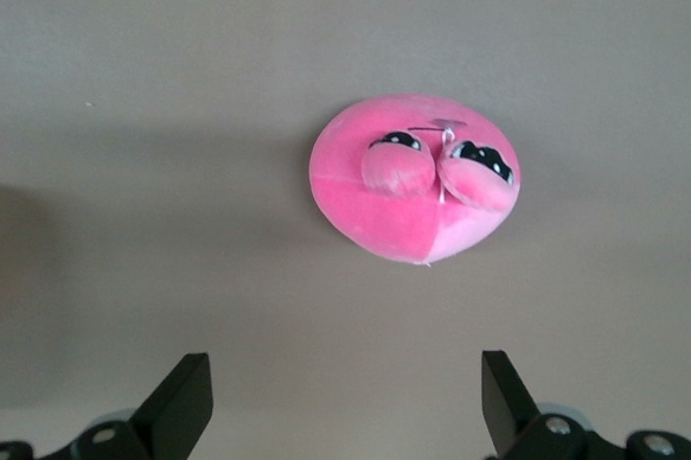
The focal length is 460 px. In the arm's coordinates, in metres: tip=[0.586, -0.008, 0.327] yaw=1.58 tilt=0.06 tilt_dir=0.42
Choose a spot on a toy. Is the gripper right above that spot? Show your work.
Toy: pixel (415, 177)
Spot straight below the gripper: (354, 220)
Offset right in the picture ≈ 0.040 m
Offset up in the picture ≈ 0.047 m
Picture right, in the arm's axes = (cos(yaw), sin(yaw)) = (cos(1.58), sin(1.58)) = (-0.009, 1.000)
Picture up, in the arm's axes = (-sin(yaw), cos(yaw)) = (-1.000, -0.009)
Move = offset right · picture right + offset up · picture up = 0.040 · (-0.009, 1.000) + 0.047 · (-1.000, -0.009) = (-0.047, 0.040) m
New position = tip + move = (0.586, -0.008) + (-0.047, 0.040) = (0.539, 0.032) m
Distance to move = √((-0.047)² + 0.040²) = 0.062 m
Lined up (within 0.02 m)? 0.062 ≥ 0.02, so no
